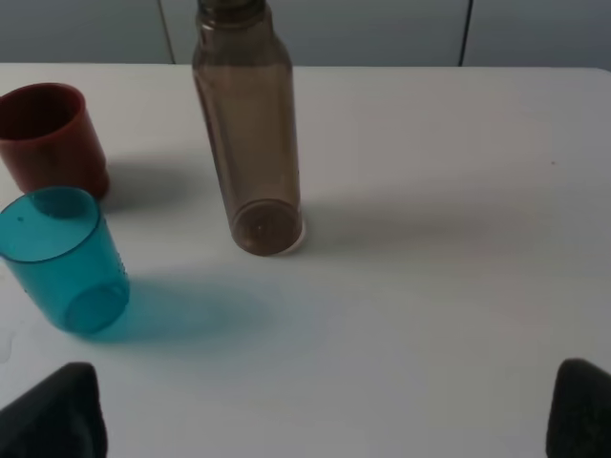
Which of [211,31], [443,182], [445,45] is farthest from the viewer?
[445,45]

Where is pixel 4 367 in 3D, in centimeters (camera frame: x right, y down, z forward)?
(-18.3, 8.3, 35.4)

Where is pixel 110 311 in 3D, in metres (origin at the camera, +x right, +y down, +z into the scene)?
(-0.124, 0.051, 0.368)

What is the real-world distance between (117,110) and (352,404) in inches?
13.71

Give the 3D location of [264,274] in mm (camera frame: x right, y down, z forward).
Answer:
(-30, 31, 403)

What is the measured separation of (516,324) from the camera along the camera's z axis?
374 mm

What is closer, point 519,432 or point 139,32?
point 519,432

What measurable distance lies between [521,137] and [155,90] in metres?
0.336

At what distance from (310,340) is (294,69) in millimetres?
314

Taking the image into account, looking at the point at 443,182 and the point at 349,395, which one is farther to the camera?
the point at 443,182

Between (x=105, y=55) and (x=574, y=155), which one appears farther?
(x=105, y=55)

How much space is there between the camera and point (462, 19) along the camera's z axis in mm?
637

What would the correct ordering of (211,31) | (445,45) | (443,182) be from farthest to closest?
(445,45)
(443,182)
(211,31)

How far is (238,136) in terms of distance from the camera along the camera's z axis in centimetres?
32.4

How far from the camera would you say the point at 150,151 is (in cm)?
49.4

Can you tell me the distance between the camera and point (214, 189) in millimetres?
462

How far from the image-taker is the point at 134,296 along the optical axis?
0.390 meters

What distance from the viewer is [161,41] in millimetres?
701

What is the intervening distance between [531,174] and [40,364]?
0.385 metres

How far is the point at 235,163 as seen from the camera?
0.342 meters

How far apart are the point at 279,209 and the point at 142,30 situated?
0.425m

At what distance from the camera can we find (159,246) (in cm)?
42.0

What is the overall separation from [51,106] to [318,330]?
263mm
